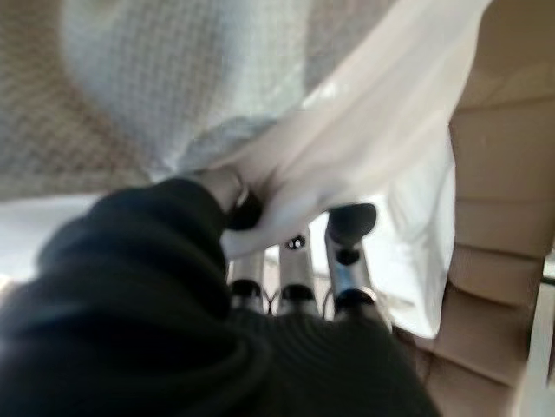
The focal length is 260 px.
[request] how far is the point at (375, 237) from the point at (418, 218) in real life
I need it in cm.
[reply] About 6.9 cm, straight-line.
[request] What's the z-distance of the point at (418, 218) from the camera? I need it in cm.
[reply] About 40.6 cm.
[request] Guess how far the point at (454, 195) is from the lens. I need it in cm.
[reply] Looks like 46.7 cm.
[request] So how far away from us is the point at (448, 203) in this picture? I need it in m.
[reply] The camera is 0.461 m from the point at (448, 203).
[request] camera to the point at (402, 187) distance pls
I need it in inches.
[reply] About 14.3 in.
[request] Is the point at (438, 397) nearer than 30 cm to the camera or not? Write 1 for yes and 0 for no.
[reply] 0
